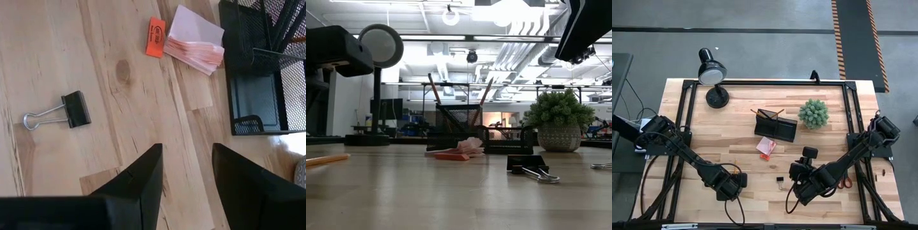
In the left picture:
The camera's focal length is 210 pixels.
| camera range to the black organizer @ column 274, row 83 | 32.7 cm |
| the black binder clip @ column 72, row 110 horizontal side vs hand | left |
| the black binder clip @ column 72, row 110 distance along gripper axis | 9.1 cm |
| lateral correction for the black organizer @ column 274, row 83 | right |
